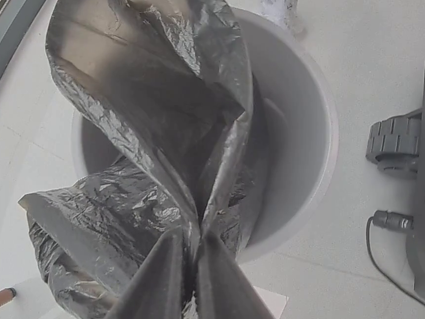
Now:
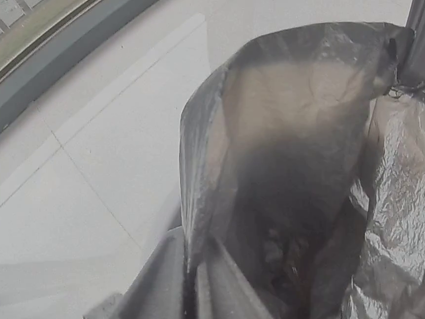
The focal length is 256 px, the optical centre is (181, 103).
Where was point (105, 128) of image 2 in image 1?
[49, 105]
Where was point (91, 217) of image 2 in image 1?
[65, 179]
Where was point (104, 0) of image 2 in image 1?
[10, 1]
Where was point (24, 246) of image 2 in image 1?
[24, 231]
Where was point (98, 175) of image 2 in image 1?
[58, 144]
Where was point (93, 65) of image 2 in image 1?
[21, 59]
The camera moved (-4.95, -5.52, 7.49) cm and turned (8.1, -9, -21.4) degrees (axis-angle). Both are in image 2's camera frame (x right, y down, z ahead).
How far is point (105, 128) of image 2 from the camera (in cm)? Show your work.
In image 1: (49, 105)
Lens distortion: too large to triangulate
Estimated depth ≈ 45.0 cm
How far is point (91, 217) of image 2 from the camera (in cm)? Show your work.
In image 1: (65, 179)
Lens distortion: too large to triangulate
Estimated depth ≈ 37.8 cm
